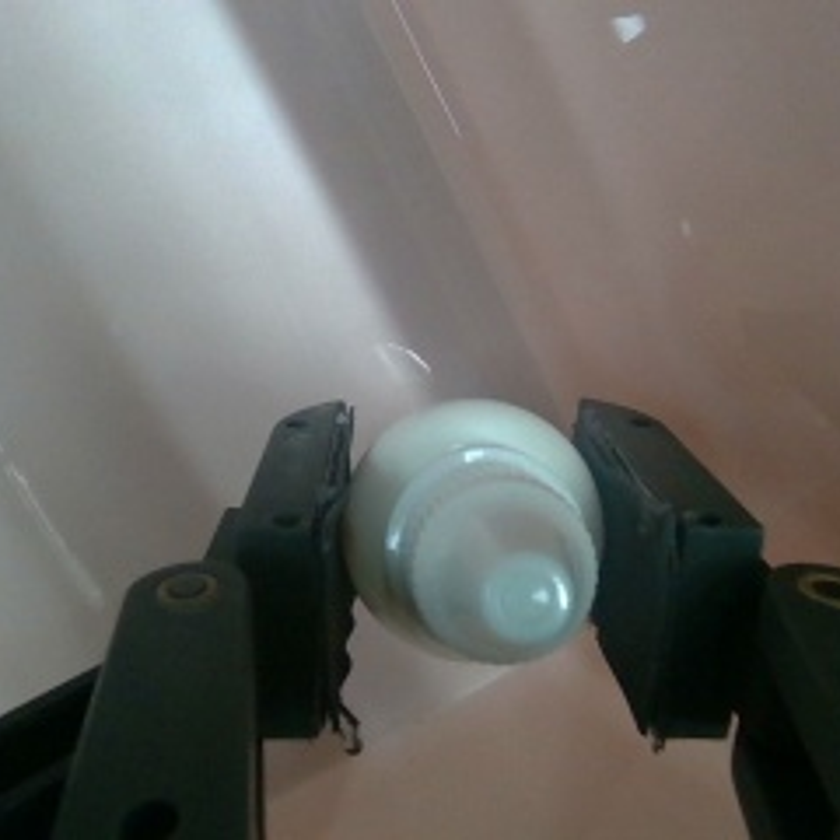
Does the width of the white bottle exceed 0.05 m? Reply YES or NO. NO.
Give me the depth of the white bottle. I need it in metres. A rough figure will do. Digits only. 0.08
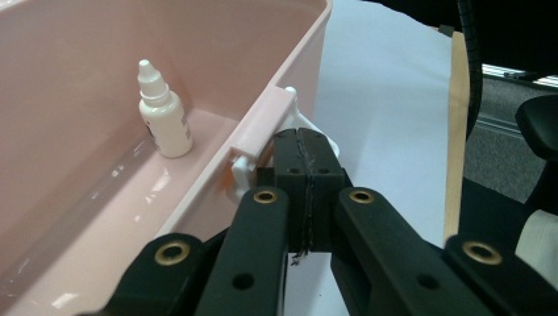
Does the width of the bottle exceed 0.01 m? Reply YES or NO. YES.
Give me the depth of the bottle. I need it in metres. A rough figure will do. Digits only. 0.21
